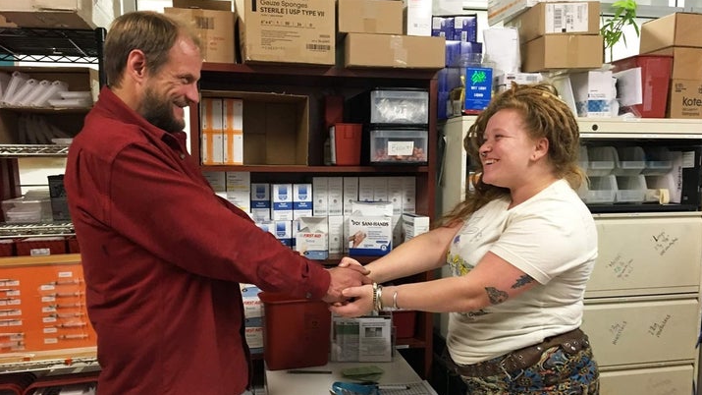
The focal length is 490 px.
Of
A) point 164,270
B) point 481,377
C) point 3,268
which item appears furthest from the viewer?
point 3,268

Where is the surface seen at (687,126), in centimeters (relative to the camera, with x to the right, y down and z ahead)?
(153, -32, 221)

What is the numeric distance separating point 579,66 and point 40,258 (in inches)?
92.6

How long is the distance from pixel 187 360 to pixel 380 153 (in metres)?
1.16

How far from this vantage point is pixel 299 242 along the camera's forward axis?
2154mm

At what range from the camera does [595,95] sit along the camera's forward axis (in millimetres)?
2218

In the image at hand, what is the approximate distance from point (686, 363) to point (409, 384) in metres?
1.41

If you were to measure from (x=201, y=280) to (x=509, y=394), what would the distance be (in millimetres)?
970

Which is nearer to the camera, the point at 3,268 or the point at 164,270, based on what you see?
the point at 164,270

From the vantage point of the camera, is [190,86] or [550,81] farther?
[550,81]

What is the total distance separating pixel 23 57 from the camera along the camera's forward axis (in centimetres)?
225

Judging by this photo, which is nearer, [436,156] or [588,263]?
[588,263]

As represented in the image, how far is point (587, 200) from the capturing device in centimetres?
226

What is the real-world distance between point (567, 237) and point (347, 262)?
0.85 metres

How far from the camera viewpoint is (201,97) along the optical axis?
201 cm

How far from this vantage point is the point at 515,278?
138cm

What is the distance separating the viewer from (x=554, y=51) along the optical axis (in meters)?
2.17

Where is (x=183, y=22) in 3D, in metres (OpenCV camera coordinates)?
(-0.46, -0.48, 1.35)

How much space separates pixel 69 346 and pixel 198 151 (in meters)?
0.89

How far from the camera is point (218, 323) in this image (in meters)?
1.37

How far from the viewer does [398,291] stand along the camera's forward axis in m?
1.59

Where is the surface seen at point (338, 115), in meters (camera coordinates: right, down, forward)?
(-0.06, -0.39, 2.32)

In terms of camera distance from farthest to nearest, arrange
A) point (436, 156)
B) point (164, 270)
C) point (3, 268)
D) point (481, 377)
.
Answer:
point (436, 156) > point (3, 268) > point (481, 377) > point (164, 270)
